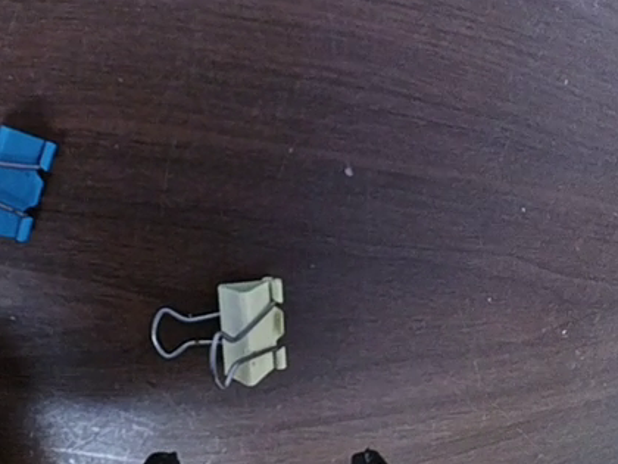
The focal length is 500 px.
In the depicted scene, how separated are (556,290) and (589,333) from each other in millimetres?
34

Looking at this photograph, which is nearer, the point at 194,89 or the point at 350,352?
the point at 194,89

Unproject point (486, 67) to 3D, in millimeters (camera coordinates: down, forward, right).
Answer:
(-55, 158, 62)

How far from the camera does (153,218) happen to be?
123mm

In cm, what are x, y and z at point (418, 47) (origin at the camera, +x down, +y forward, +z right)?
(-5.7, 14.7, 3.5)

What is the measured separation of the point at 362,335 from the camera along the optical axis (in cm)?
14.9

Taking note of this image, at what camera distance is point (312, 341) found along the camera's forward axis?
143mm

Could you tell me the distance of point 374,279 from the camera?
14.8cm

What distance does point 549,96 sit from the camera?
0.17 metres

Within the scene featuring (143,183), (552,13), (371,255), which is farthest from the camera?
(552,13)

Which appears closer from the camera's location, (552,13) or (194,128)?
(194,128)

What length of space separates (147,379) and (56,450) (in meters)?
0.04

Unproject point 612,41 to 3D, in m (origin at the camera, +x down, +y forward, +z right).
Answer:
(-0.081, 0.184, 0.138)

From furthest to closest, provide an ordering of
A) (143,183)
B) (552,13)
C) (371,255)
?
(552,13) > (371,255) > (143,183)

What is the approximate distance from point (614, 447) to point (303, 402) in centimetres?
19.0

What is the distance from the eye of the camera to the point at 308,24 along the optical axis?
133 millimetres

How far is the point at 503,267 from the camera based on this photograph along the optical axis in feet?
0.55

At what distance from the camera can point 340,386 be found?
0.487 feet

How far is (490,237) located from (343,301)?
0.06m

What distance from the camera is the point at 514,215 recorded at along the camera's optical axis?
0.17 meters

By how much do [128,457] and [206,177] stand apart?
83 mm

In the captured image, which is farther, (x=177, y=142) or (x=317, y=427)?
(x=317, y=427)
